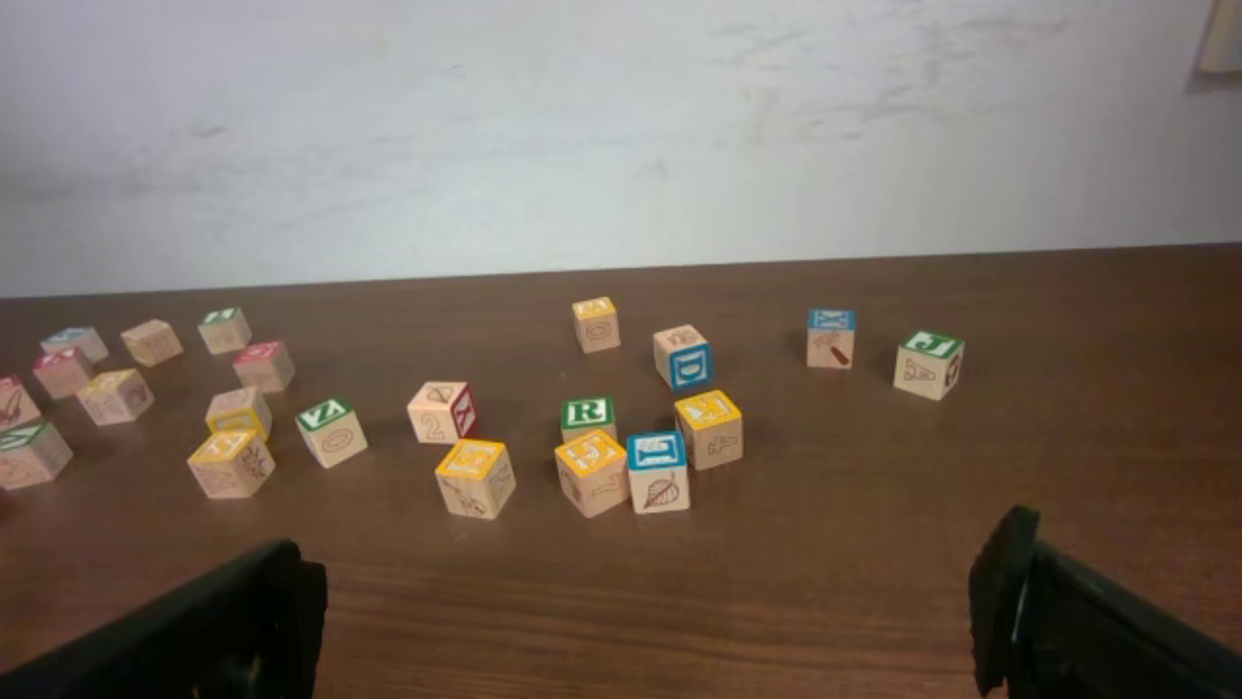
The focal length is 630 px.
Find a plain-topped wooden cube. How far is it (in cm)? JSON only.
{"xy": [441, 406], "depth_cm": 40.1}
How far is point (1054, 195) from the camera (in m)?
0.54
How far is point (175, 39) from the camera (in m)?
0.59
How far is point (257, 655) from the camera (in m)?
0.08
